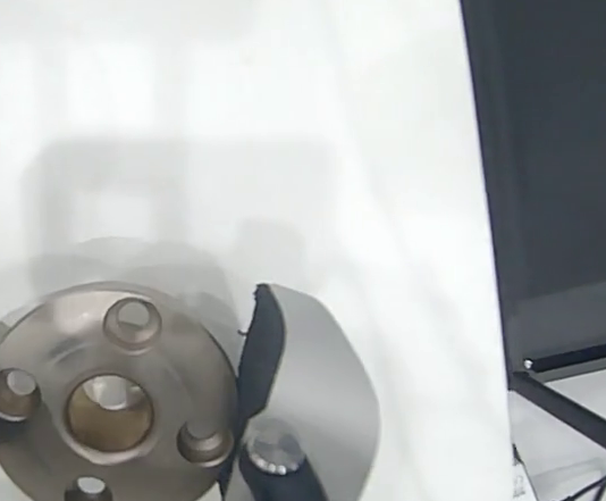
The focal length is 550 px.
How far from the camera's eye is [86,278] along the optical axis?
0.402 ft

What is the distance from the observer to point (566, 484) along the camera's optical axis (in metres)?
0.896

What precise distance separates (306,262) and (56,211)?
0.198ft

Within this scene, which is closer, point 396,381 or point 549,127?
point 396,381

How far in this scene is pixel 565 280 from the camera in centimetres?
78.7

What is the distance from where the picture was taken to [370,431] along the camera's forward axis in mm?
93

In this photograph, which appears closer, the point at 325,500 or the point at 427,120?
the point at 325,500

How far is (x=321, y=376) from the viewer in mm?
94

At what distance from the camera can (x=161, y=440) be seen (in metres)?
0.105

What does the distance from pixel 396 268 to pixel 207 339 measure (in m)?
0.054

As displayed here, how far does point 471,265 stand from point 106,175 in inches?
3.50

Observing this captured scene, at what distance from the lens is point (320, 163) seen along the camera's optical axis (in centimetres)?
13.2

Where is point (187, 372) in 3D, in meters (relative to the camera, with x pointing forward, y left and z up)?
(0.105, 0.022, -0.024)

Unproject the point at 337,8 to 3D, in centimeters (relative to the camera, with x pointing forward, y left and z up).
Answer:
(12.8, -0.6, 5.1)

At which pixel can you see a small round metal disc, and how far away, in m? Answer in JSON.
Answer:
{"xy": [100, 461], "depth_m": 0.102}

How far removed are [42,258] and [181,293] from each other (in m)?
0.034

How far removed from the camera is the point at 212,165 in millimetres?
126

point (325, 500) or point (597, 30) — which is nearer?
point (325, 500)
